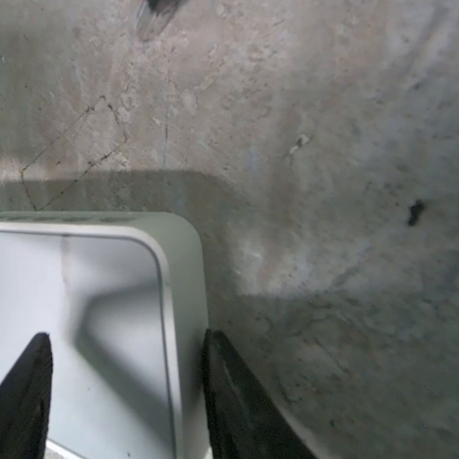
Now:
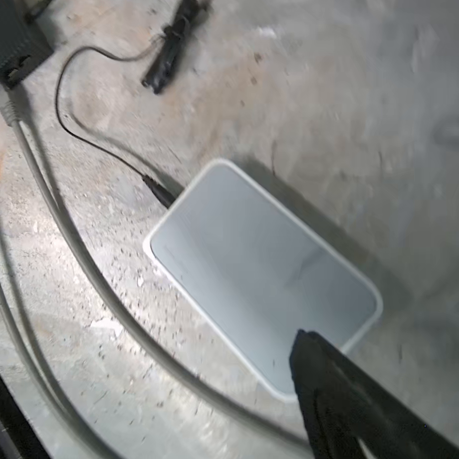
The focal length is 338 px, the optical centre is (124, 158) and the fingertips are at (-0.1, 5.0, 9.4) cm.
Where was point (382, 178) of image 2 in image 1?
[126, 134]
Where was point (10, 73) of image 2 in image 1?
out of view
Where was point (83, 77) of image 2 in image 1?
out of view
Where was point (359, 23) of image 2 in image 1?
out of view
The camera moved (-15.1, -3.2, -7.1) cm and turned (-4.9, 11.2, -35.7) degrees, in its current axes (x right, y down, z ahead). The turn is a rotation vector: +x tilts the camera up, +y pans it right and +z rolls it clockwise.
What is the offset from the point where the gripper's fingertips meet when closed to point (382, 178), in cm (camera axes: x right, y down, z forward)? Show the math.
Same point in image 1: (126, 134)
Lens distortion: small
Without the rotation = (126, 134) rotated by (4.9, -11.2, 35.7) degrees = (86, 92)
Disparity in x = 86 - 382 = -296 px
Pixels from centre = 86 - 124 = -38 px
Depth = (focal length * move right - pixels from centre * move ahead) / disparity = (338 * (-15.1) - (-38) * (-7.1)) / (-296) = (-5103.8 - 269.8) / (-296) = -5373.6 / (-296) = 18.2 cm
Right of the camera = (x - centre x) * depth / focal length = (382 - 124) * 18.2 / 338 = 13.9 cm
Down from the camera = (y - centre y) * depth / focal length = (178 - 158) * 18.2 / 338 = 1.1 cm
Offset = (right, down, depth) - fingertips = (13.9, 1.1, 18.2) - (-0.1, 5.0, 9.4) = (14.0, -3.9, 8.8) cm
If I closed now, would that point be between the fingertips? no
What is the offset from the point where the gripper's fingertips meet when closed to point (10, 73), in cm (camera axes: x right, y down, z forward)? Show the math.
Same point in image 1: out of view, so can't triangulate
Estimated depth ~ 26.3 cm
Right of the camera ~ -8.9 cm
Down from the camera ~ -6.2 cm
Offset = (right, down, depth) - fingertips = (-8.9, -6.2, 26.3) - (-0.1, 5.0, 9.4) = (-8.8, -11.2, 16.9) cm
If I closed now, would that point be between the fingertips? no
